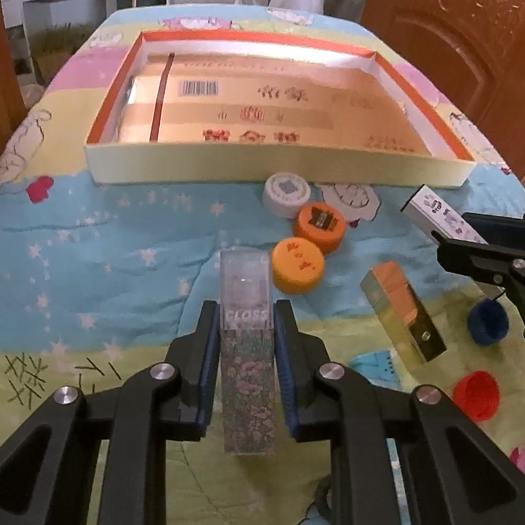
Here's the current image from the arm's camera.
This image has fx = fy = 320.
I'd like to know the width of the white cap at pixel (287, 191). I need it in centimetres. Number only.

3

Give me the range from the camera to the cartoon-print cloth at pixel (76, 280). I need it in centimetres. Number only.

15

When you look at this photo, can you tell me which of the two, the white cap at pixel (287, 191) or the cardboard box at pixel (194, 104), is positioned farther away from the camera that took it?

cardboard box

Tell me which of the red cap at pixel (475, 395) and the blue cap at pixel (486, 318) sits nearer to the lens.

red cap

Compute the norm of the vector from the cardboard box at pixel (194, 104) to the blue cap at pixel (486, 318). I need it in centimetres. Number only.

28

